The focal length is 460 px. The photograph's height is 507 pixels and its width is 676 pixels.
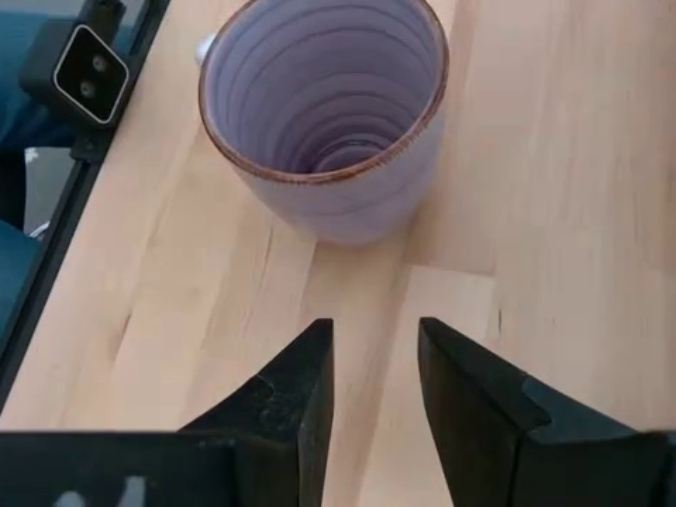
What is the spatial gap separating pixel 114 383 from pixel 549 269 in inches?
9.04

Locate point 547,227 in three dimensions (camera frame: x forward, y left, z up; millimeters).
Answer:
(229, -104, 13)

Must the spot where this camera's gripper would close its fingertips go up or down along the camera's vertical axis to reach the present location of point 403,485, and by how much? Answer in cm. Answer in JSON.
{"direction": "down", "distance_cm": 8.3}

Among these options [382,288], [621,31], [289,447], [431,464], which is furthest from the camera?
[621,31]

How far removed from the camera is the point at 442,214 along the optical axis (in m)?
0.240

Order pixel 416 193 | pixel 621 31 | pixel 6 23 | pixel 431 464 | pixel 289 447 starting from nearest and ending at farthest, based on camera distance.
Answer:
1. pixel 289 447
2. pixel 416 193
3. pixel 431 464
4. pixel 621 31
5. pixel 6 23

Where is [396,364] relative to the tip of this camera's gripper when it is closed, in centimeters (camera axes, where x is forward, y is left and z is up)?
(11.1, -1.8, -3.3)

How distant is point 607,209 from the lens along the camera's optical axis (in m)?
0.227

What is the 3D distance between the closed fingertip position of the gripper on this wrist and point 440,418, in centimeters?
2.6

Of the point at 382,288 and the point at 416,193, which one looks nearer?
the point at 416,193

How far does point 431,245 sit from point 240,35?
0.430ft

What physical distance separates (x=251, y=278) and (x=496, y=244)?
12.8cm

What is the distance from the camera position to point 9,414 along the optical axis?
24.6 centimetres

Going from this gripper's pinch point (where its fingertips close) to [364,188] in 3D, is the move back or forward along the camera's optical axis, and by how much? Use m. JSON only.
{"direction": "forward", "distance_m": 0.043}

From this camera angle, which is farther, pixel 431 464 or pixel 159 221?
pixel 159 221

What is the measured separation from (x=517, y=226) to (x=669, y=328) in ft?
0.262

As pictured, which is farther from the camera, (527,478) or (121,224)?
(121,224)

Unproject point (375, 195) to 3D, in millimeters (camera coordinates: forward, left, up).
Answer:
(160, -13, 20)

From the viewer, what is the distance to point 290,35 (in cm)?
18.0

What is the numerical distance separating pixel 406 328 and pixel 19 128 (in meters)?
0.541

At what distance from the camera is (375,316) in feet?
0.750

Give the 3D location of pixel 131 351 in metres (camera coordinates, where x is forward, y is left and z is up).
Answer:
(0.245, 0.111, -0.053)

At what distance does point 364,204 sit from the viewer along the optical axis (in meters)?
0.164

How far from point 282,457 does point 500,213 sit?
209 millimetres

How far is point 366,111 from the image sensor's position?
216 millimetres

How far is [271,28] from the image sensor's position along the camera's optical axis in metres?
0.175

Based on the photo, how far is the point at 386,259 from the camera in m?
0.237
